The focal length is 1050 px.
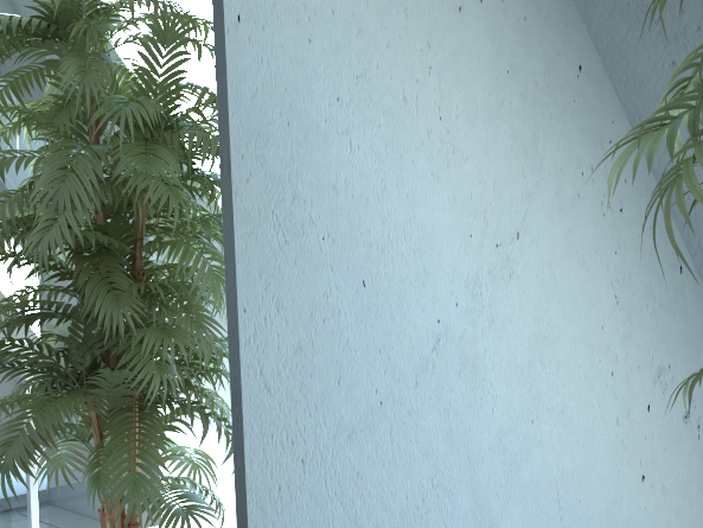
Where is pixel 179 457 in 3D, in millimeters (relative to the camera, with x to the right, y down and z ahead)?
(-274, 308, 1682)

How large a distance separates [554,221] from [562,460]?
53cm

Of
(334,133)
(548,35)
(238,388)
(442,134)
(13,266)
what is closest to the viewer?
(13,266)

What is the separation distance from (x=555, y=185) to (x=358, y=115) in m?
0.60

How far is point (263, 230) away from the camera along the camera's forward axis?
1784 millimetres

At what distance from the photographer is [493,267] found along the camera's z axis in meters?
2.19

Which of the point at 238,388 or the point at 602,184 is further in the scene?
the point at 602,184

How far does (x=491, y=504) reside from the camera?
217 centimetres

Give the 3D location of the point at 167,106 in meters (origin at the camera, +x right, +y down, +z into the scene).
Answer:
(-0.30, -0.25, 1.68)

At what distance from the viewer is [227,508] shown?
1.74 metres

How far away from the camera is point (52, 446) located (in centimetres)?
154

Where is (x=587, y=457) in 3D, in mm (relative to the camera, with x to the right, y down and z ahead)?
(531, 435, 2393)

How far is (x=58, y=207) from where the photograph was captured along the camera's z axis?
60.9 inches

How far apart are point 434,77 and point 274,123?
1.39ft

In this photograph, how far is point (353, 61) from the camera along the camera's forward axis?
6.34 feet

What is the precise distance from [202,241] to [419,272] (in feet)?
1.63

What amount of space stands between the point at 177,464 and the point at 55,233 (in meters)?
0.42

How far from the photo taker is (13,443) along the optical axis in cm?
150

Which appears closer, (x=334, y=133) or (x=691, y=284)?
(x=334, y=133)

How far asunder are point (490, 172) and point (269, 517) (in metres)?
0.85

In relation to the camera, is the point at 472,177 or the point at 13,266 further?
the point at 472,177

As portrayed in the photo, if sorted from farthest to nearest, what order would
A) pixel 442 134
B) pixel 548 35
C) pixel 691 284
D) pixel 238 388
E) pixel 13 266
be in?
pixel 691 284 > pixel 548 35 > pixel 442 134 > pixel 238 388 > pixel 13 266

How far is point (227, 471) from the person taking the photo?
1745mm
